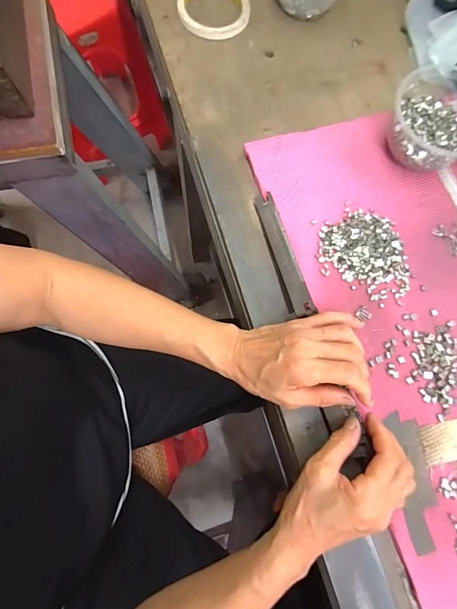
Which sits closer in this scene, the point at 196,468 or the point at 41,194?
the point at 41,194

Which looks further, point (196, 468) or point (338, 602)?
point (196, 468)

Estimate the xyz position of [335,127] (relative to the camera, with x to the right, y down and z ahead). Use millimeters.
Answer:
(133, -222, 405)

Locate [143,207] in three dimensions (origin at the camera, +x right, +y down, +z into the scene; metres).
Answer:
(-0.289, -0.335, 1.128)

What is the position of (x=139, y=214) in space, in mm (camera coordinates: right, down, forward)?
(-303, -312, 1129)

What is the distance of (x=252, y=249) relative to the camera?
1.248 ft

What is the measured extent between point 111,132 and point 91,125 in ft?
0.149

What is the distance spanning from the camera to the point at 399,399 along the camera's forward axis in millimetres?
344

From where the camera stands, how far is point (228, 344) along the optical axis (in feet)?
1.088

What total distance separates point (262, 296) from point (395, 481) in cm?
20.8

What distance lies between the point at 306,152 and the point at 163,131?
0.882m

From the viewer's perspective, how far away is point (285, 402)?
0.309 meters

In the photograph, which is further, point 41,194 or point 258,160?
point 41,194

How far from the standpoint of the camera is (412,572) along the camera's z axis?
1.033 ft

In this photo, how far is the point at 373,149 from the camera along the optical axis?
40.4 cm

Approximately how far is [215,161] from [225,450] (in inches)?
33.33

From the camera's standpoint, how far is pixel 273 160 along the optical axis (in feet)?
1.274

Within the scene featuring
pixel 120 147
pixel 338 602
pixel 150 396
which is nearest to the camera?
pixel 338 602

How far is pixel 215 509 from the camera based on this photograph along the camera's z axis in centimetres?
92.8

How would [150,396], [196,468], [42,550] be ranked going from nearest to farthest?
1. [42,550]
2. [150,396]
3. [196,468]

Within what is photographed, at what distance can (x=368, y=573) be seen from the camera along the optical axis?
1.028ft

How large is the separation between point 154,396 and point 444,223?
43.5 centimetres

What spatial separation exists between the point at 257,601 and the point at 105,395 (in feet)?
0.851
